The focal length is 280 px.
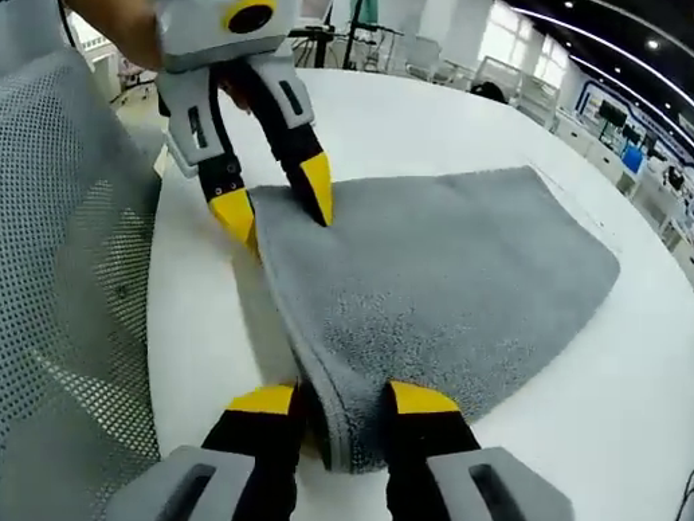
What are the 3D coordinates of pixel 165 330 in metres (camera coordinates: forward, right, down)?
(0.129, -0.099, 0.039)

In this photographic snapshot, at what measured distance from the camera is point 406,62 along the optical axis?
2.84m

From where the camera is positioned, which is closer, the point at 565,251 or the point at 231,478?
the point at 231,478

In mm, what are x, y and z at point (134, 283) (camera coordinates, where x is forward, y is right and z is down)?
(138, -130, 15)

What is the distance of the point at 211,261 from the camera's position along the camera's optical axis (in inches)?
6.52

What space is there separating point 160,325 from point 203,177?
89 mm

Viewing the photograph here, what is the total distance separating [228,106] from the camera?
13.77 inches

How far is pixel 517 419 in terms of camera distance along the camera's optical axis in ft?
0.41

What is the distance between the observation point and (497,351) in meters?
0.14

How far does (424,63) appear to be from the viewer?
2.75 meters

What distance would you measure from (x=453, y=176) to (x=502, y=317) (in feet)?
0.55

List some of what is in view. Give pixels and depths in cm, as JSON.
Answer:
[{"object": "towel", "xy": [454, 282], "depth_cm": 17.2}]

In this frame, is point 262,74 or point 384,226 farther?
point 384,226

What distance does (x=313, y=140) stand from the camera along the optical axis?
0.589 ft

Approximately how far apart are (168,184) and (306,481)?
24.6 centimetres

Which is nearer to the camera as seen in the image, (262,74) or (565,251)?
(262,74)

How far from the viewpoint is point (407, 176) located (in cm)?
25.7

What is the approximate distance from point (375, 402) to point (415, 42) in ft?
12.82
